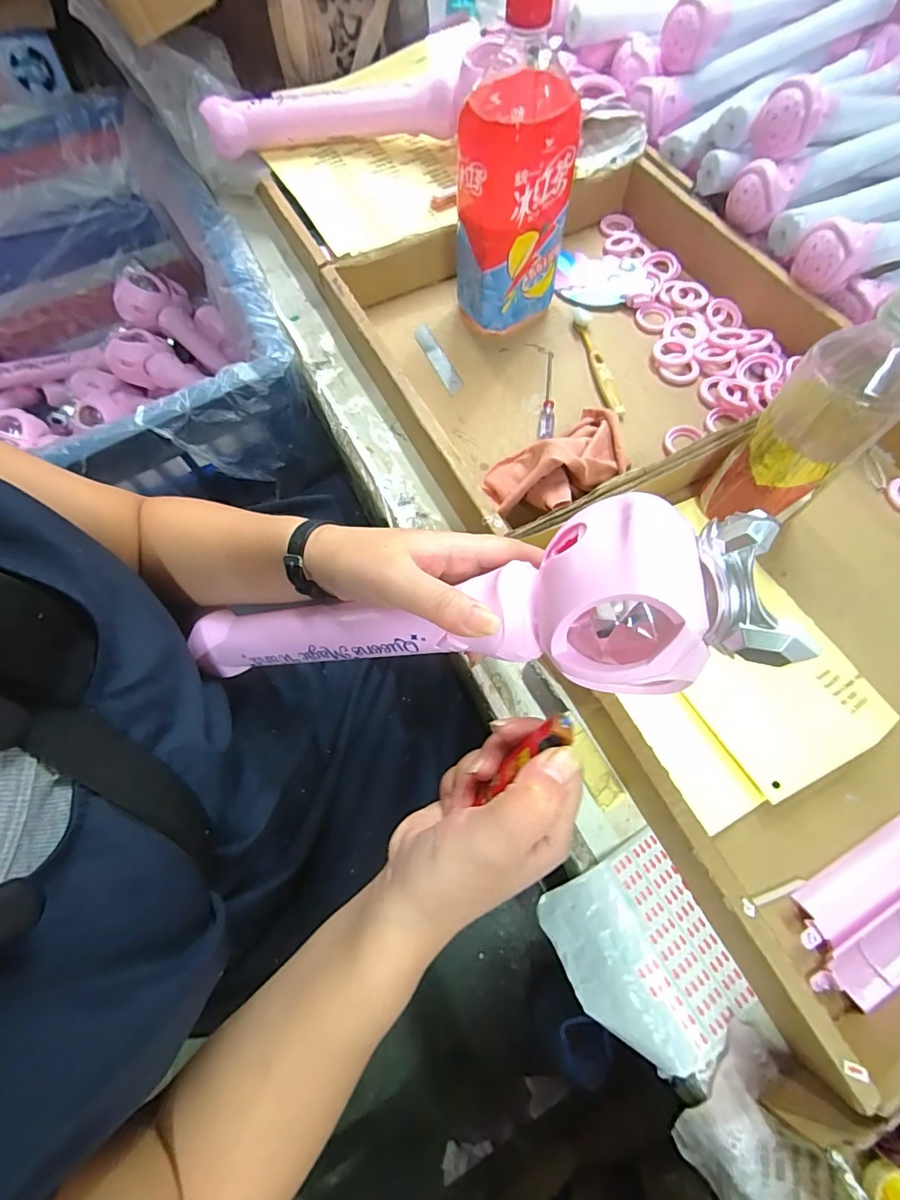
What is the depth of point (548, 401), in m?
0.449
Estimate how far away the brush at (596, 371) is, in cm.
46.7
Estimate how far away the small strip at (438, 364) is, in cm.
47.8
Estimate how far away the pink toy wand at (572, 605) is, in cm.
27.7
